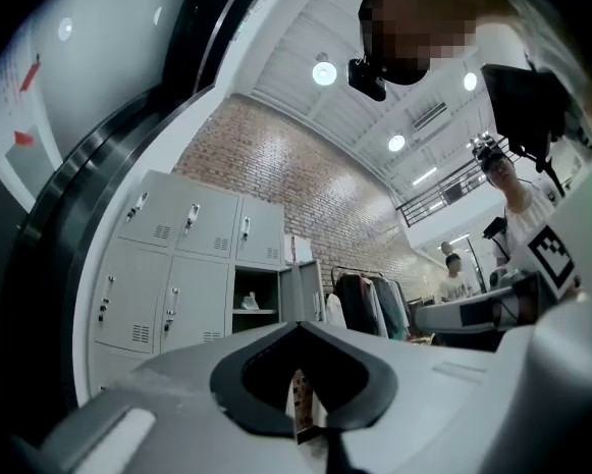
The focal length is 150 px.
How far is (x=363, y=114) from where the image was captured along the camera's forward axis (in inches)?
130.22

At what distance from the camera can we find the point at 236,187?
4.745ft

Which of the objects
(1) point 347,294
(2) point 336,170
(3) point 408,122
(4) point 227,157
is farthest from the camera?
(3) point 408,122

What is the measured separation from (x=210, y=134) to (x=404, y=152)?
548.0 centimetres

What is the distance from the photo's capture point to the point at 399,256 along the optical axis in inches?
113.70

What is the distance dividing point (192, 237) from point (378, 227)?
3.031 m

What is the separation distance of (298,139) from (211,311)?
122.99 inches

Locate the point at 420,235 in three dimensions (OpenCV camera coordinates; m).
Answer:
(3.388, -0.046, 3.572)

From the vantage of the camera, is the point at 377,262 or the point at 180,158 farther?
the point at 377,262

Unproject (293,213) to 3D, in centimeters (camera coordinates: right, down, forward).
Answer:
(-2.2, -26.1, 169.5)

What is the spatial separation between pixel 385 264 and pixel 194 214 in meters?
2.688

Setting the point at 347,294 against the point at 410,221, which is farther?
the point at 410,221

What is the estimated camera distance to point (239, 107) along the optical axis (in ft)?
7.436

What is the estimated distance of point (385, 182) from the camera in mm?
4828

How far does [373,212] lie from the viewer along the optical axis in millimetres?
2998

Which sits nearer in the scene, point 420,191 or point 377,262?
point 377,262

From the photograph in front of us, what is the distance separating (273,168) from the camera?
6.167 feet

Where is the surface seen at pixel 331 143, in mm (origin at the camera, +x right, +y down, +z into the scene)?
(954, -2489, 3694)

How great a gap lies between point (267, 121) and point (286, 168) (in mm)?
1340

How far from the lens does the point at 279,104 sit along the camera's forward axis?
9.826ft

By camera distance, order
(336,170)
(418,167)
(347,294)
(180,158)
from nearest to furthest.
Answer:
(347,294) → (180,158) → (336,170) → (418,167)

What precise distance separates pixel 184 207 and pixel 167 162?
2.404 feet

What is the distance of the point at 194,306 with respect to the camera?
0.532 metres
